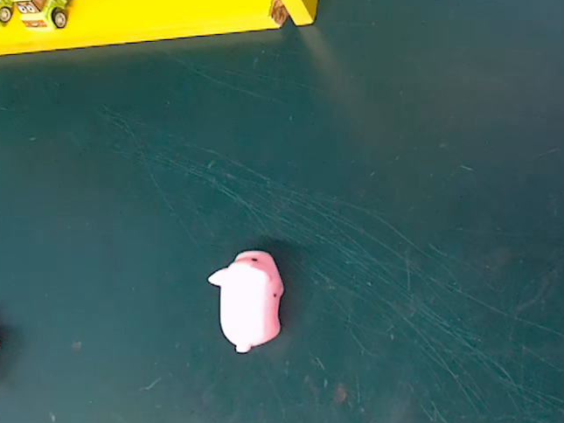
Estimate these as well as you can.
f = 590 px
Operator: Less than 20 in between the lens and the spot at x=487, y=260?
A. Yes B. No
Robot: A
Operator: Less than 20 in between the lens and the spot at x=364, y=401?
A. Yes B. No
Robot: A
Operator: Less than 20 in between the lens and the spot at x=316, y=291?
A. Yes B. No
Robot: A
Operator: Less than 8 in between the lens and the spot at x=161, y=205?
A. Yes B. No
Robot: B
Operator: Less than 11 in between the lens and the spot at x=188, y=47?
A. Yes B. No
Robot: B
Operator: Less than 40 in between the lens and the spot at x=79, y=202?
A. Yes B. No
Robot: A
